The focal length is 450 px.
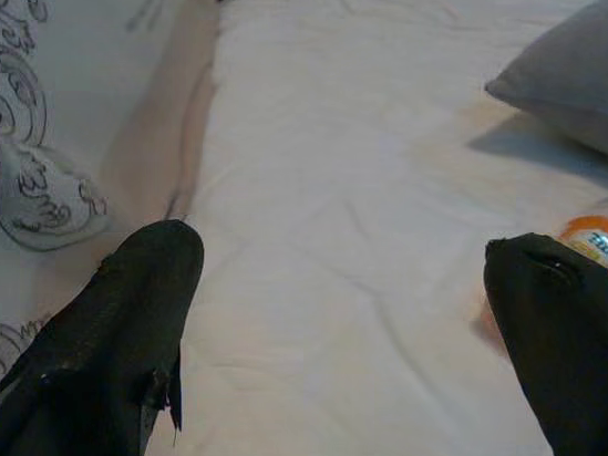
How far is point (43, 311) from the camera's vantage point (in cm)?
22.6

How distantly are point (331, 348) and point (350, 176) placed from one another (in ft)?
0.61

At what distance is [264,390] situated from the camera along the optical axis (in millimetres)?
276

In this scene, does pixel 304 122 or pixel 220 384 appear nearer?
pixel 220 384

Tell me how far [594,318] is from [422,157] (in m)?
0.39

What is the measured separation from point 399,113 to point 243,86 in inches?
8.46

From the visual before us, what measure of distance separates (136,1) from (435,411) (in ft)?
1.67

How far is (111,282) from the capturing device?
71 mm

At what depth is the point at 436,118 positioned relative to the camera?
1.620ft

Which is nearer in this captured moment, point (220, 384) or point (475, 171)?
point (220, 384)

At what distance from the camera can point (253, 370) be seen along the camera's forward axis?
11.23 inches

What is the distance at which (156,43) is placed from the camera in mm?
531

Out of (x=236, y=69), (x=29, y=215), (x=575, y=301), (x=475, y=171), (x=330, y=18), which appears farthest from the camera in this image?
(x=330, y=18)

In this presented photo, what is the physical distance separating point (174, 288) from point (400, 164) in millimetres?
374

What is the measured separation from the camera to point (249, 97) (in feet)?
1.87

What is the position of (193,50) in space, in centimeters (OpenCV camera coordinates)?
(-15.7, -25.2, 63.7)

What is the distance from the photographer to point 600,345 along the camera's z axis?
2.57 inches

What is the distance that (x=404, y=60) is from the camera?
624 mm

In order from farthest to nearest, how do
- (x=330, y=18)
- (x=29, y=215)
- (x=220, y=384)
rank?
(x=330, y=18) → (x=220, y=384) → (x=29, y=215)

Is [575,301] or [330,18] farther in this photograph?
[330,18]

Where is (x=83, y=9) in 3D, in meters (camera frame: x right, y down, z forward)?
(-0.183, -0.181, 0.371)

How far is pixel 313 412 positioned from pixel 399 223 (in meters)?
0.17

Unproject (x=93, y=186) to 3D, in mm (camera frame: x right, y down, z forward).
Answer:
(-140, -28, 302)
